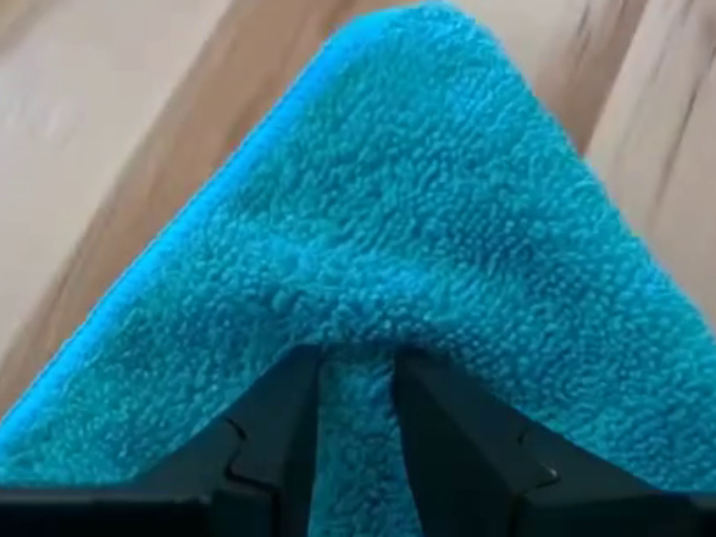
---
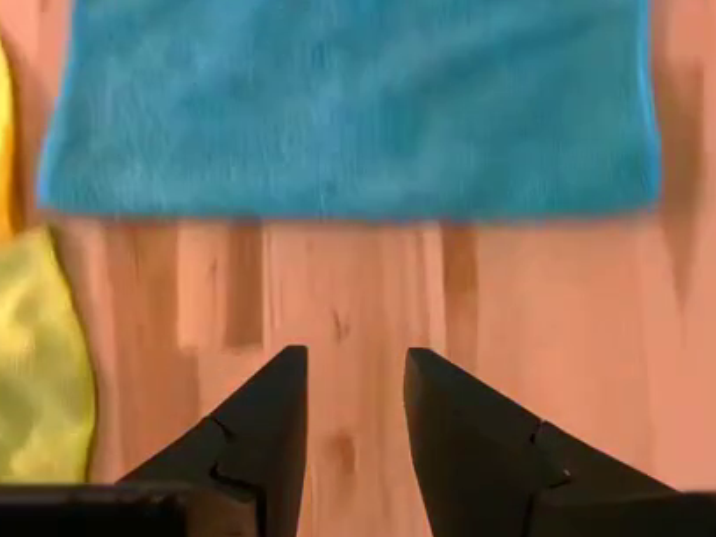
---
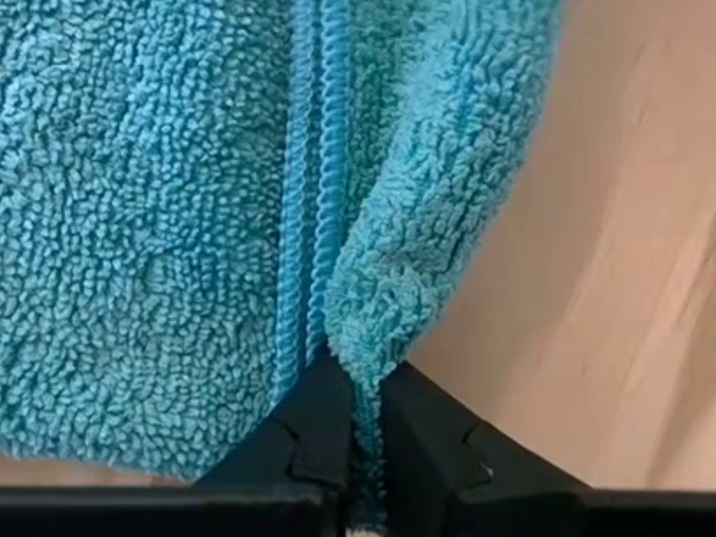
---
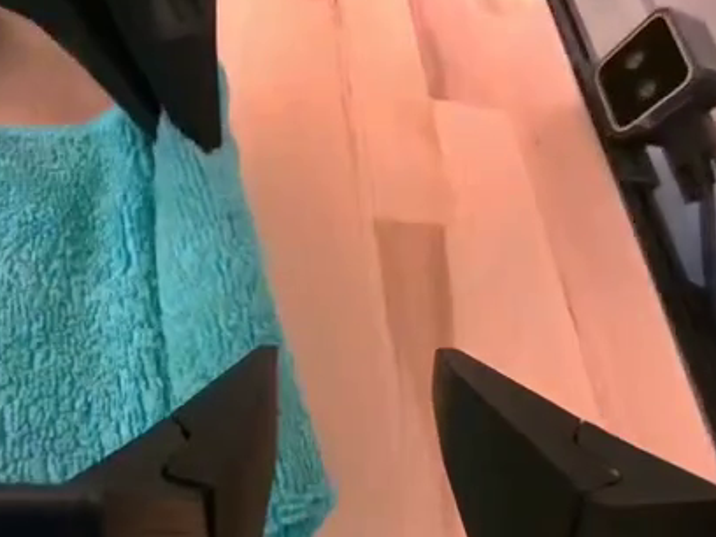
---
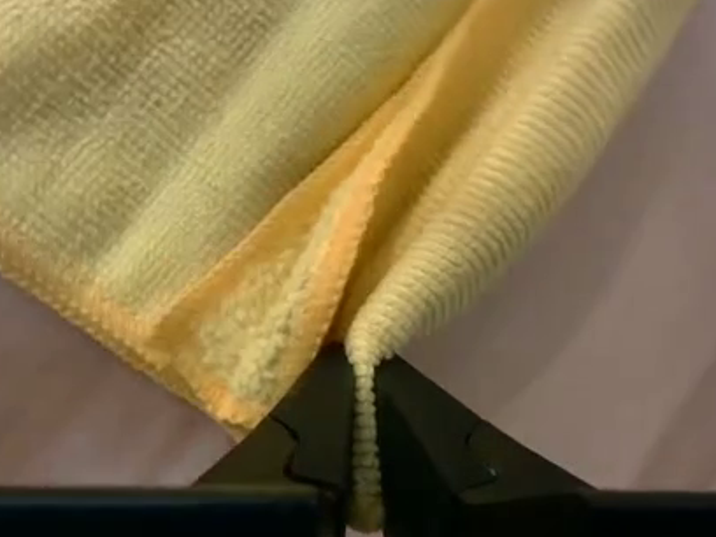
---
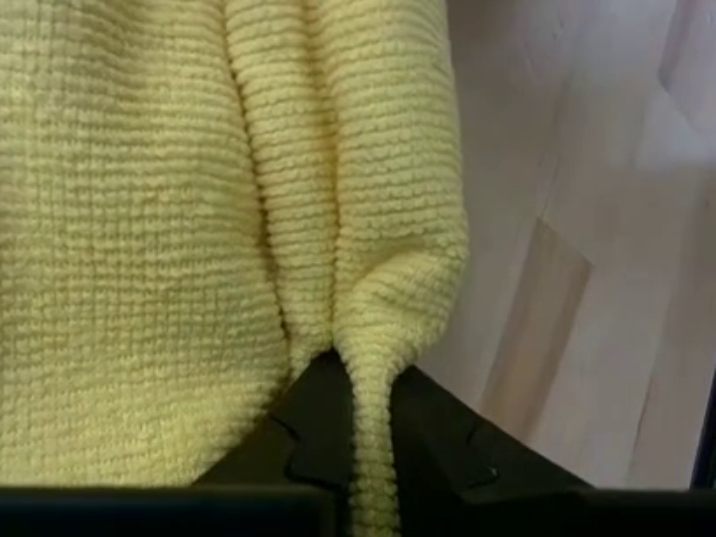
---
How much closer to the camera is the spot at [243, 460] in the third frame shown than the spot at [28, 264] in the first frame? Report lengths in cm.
4.6 centimeters
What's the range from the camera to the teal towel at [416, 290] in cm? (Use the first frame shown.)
approx. 10.7 centimeters
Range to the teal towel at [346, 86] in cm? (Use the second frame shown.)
approx. 29.7 centimeters
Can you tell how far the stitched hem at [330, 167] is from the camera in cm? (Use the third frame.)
approx. 10.9 centimeters
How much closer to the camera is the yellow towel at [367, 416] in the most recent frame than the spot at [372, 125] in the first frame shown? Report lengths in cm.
2.8 centimeters
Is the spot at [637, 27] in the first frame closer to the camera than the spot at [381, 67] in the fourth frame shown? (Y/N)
Y
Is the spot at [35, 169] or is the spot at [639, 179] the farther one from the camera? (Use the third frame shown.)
the spot at [639, 179]
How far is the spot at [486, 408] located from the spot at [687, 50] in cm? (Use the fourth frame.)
approx. 24.6 centimeters
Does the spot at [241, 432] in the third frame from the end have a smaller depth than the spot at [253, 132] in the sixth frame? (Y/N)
Y
